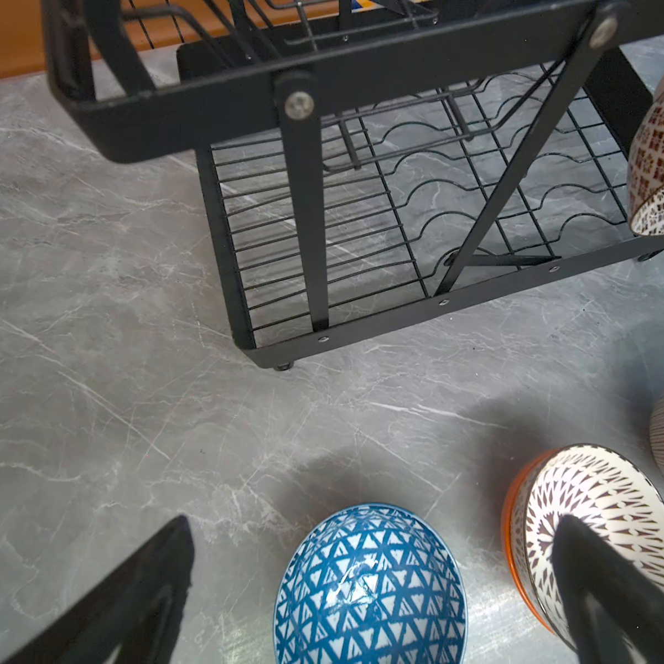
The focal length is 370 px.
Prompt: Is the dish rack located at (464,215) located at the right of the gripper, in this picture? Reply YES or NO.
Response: YES

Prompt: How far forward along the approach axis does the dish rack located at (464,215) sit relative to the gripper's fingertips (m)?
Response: about 0.309 m

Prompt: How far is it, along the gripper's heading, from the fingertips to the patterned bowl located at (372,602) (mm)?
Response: about 90 mm

